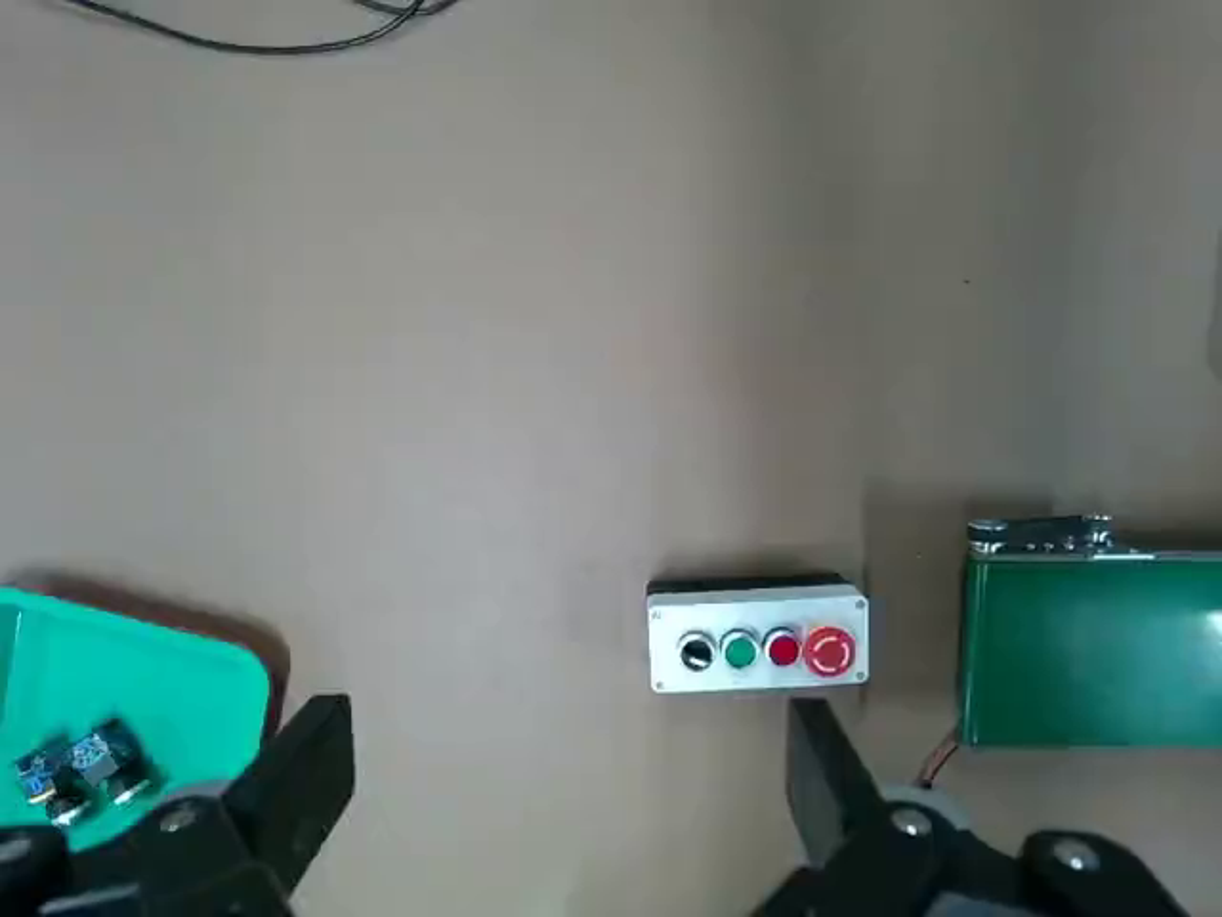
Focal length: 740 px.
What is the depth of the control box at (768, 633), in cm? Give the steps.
Physical span: about 16.7 cm
Opposite edges: (649, 638), (866, 630)
Span in pixels = sqrt((866 - 649)^2 + (638 - 630)^2) = 217 px
Distance from the camera = focal length * physical span / span in pixels = 740 * 16.7 / 217 = 56.9 cm
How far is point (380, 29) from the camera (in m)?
0.58
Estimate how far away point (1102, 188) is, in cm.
58.4
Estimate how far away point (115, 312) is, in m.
0.62
